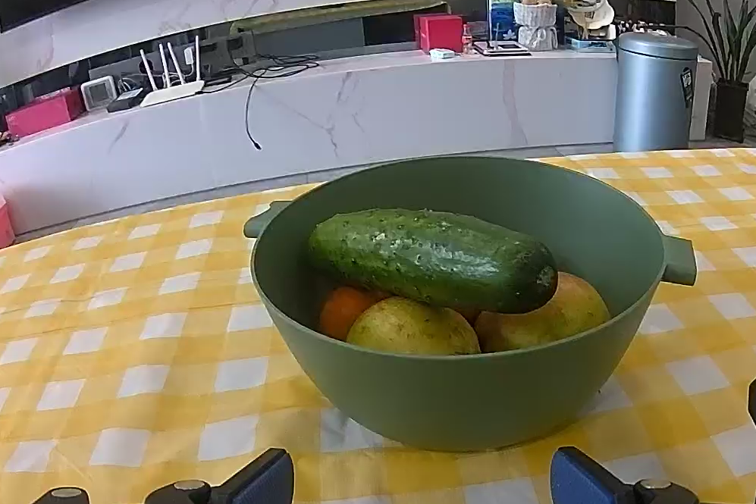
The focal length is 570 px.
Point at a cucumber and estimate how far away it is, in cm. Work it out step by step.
Pixel: (428, 257)
Edge pixels: (426, 302), (440, 212)
Apparent size = sqrt((440 - 426)**2 + (302 - 212)**2) = 91 px
Actual size ~ 3.6 cm
Depth = focal length * actual size / apparent size = 570 * 3.6 / 91 = 22.5 cm
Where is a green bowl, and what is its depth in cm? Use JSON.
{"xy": [513, 397], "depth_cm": 20.2}
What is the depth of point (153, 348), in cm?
33.0
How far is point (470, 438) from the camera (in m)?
0.23
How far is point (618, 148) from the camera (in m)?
1.60
